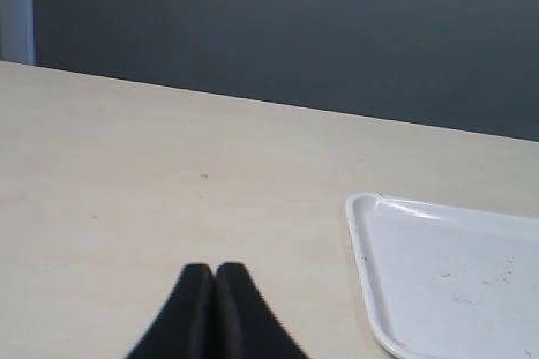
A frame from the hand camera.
Tool tip moves 180 mm along its heading. Still short of the tray at column 476, row 285 afterwards? Return a boolean. true
Looking at the gripper, is the tray at column 476, row 285 off to its left or its right? Reply in plain English. Right, I think.
